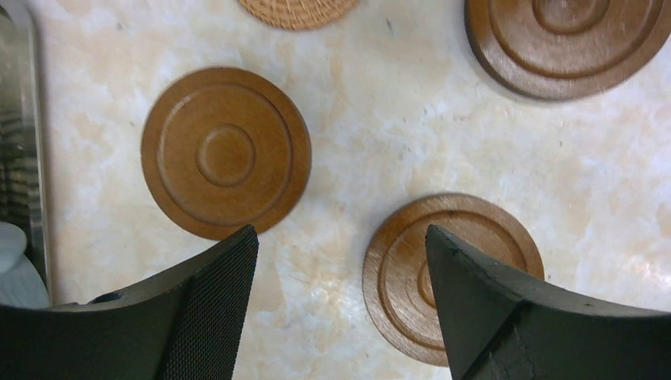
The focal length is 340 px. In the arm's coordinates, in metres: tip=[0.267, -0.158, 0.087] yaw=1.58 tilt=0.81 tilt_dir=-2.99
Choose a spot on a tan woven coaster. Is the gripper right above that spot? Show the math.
Tan woven coaster: pixel (297, 15)
Spot straight below the gripper: (357, 212)
Gap right in the picture ≈ -0.037 m
Gap up in the picture ≈ 0.121 m
Picture right, in the arm's axes = (cos(yaw), sin(yaw)) = (cos(1.58), sin(1.58)) = (-0.009, 1.000)
Picture up, in the arm's axes = (-sin(yaw), cos(yaw)) = (-1.000, -0.009)
Move = gap right × picture right + gap up × picture up = -0.037 × (-0.009, 1.000) + 0.121 × (-1.000, -0.009) = (-0.121, -0.038) m
Goal = tip + move = (0.267, -0.158) + (-0.121, -0.038) = (0.146, -0.196) m
Length of the move = √((-0.121)² + (-0.038)²) = 0.127 m
Lined up (within 0.02 m)? 0.127 ≥ 0.02, so no
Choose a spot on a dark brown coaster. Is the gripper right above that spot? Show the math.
Dark brown coaster: pixel (560, 49)
Spot straight below the gripper: (357, 212)
Gap right in the picture ≈ 0.114 m
Gap up in the picture ≈ 0.096 m
Picture right, in the arm's axes = (cos(yaw), sin(yaw)) = (cos(1.58), sin(1.58)) = (-0.009, 1.000)
Picture up, in the arm's axes = (-sin(yaw), cos(yaw)) = (-1.000, -0.009)
Move = gap right × picture right + gap up × picture up = 0.114 × (-0.009, 1.000) + 0.096 × (-1.000, -0.009) = (-0.097, 0.113) m
Goal = tip + move = (0.267, -0.158) + (-0.097, 0.113) = (0.170, -0.045) m
Length of the move = √((-0.097)² + 0.113²) = 0.149 m
Lined up (within 0.02 m)? 0.149 ≥ 0.02, so no
